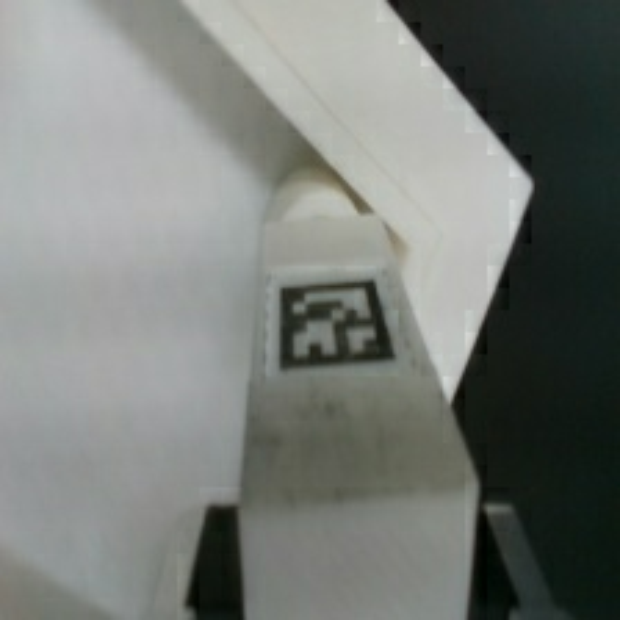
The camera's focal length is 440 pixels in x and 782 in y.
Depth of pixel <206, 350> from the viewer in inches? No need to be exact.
6 inches
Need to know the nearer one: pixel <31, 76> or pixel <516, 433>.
pixel <31, 76>
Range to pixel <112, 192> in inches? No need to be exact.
5 inches
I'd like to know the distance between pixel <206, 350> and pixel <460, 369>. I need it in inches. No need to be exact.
3 inches
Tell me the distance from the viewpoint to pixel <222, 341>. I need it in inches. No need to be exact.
6 inches
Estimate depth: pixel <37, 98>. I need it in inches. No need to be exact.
5 inches
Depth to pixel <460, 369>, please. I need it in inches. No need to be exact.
5 inches
